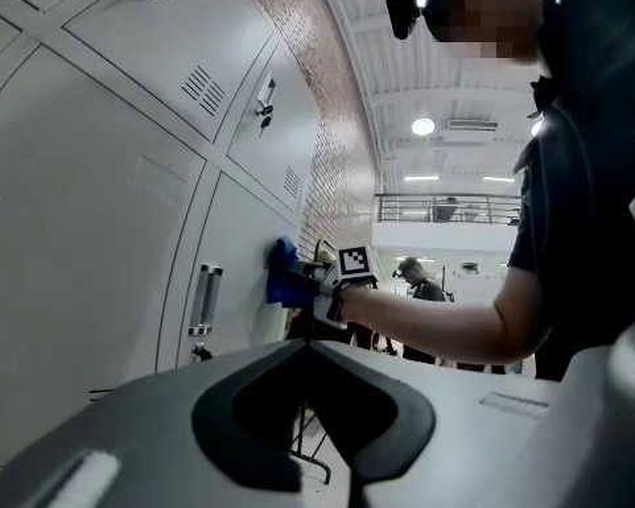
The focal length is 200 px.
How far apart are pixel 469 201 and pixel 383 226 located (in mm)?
2676

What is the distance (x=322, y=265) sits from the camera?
40.0 centimetres

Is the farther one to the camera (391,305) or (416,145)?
(416,145)

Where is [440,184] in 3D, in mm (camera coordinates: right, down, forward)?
(3568, -1987, 5108)

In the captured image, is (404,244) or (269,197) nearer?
(269,197)

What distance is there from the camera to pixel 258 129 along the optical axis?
1.141 feet

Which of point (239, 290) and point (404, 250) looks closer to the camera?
point (239, 290)

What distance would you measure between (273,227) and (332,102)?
8.018 feet

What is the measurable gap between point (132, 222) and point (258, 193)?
0.234 metres

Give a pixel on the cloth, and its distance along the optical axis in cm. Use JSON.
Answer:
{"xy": [281, 276], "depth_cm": 43.5}

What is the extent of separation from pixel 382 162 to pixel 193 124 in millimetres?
5720

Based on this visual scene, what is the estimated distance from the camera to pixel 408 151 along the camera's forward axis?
457.8 cm

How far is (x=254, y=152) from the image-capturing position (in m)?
0.345

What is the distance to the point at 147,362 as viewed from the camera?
17.8cm

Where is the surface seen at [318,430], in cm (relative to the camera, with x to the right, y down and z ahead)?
(3.1, 150.1, 138.0)

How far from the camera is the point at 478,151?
13.125 ft

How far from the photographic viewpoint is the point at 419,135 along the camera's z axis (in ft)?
13.637

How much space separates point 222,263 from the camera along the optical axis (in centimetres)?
29.5
